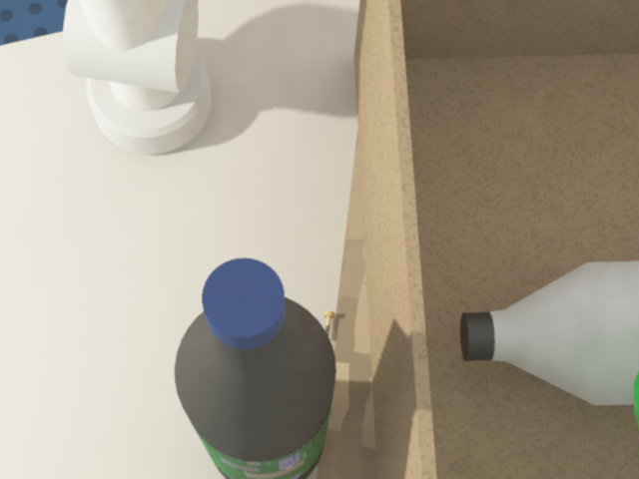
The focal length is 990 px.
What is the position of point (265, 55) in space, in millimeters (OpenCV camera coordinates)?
(-40, -137, 736)

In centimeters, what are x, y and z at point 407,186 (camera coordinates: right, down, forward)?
(4.1, -2.5, 46.2)

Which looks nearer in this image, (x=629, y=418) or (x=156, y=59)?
(x=156, y=59)

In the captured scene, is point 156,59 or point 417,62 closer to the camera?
point 156,59

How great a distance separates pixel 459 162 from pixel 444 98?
0.052m

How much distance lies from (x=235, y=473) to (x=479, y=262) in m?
0.234

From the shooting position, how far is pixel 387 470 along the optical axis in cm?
56.1

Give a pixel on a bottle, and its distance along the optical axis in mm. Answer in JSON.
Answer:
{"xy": [256, 375], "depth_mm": 407}

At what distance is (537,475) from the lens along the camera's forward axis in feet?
2.071

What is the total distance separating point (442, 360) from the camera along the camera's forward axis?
0.656m

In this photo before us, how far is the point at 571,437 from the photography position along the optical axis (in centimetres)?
64.0

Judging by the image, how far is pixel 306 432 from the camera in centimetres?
45.4

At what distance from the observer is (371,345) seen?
2.121 feet

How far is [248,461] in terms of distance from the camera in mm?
485

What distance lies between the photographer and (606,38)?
28.28 inches

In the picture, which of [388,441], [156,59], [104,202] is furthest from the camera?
[104,202]

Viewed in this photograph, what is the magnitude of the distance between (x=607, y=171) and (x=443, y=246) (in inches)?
5.18

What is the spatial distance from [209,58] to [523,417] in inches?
13.41
